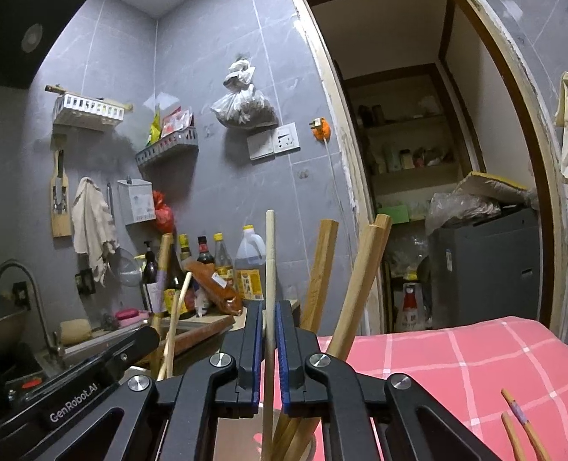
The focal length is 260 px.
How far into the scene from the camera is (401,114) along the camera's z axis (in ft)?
5.915

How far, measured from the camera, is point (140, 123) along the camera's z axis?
0.941m

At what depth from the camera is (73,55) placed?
59.8cm

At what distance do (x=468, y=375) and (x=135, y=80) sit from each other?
1418mm

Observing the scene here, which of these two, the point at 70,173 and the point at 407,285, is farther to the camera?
the point at 407,285

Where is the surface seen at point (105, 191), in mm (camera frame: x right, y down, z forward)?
(-621, -144, 764)

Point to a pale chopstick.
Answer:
[270, 254]

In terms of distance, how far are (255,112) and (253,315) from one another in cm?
76.1

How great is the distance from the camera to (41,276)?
503 millimetres

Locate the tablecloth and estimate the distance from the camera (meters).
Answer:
(459,366), 0.252 meters

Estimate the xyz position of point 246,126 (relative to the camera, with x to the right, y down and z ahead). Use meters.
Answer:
(-0.113, -0.329, 0.783)

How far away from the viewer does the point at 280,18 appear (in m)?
0.773

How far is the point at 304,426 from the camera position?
0.087 m

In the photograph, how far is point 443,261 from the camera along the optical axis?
3.578 ft

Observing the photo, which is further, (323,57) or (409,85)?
(409,85)

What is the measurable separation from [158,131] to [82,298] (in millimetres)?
673

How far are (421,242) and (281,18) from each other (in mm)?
1650

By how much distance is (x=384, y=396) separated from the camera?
6.5 centimetres

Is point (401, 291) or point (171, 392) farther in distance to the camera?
point (401, 291)
